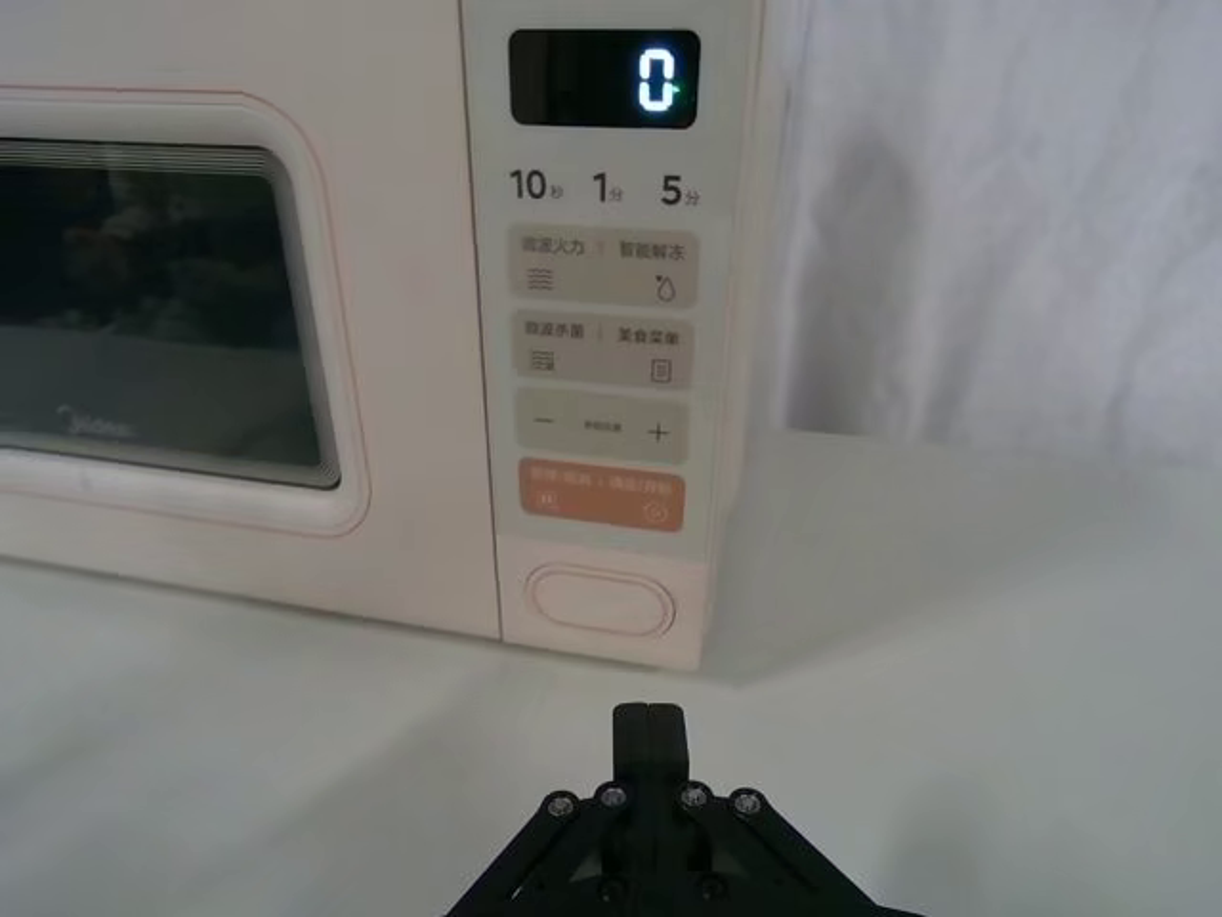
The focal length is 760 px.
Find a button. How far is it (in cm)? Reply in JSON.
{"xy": [575, 597], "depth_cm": 28.6}
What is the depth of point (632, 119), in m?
0.205
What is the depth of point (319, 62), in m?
0.216
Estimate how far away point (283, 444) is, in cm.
29.1
